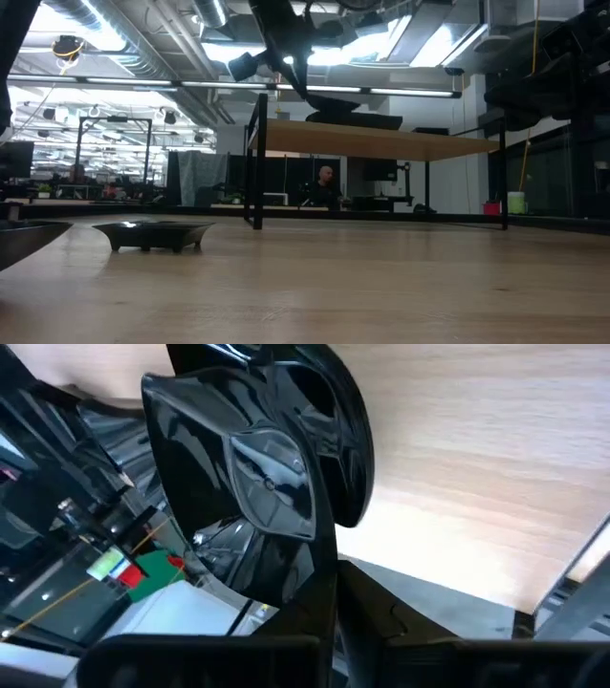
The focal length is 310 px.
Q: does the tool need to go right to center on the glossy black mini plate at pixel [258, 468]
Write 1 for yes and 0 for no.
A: 0
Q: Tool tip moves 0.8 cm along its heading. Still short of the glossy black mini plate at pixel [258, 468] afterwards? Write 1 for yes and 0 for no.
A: 1
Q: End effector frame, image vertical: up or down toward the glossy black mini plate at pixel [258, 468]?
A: Move the hand up.
